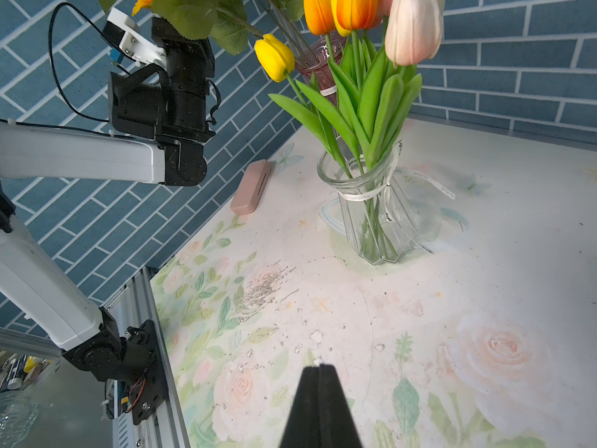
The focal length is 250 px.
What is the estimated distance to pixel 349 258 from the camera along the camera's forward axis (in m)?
0.44

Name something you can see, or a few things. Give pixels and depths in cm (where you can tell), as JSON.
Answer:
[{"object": "flat pink case", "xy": [251, 186], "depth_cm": 67.2}, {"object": "clear vase", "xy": [374, 217]}]

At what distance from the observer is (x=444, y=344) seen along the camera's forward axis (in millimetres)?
304

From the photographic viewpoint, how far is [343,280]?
16.68 inches

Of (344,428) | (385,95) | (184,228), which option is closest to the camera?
(344,428)

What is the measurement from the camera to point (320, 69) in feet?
1.36

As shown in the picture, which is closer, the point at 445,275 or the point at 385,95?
the point at 385,95

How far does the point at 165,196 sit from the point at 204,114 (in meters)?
0.39

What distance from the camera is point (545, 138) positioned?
39.6cm

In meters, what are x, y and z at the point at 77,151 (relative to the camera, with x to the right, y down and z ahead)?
(-0.280, -0.085, 0.340)

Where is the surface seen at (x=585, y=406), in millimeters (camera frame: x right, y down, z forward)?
(280, 165, 222)

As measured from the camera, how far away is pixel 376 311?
0.37 m

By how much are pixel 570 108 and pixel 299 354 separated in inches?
20.96

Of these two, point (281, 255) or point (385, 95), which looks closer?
point (385, 95)

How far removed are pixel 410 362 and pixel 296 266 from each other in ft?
0.81

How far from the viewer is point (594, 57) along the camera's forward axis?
0.30 metres

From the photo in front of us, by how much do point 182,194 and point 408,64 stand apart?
0.69m

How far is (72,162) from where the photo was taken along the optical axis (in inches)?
13.43
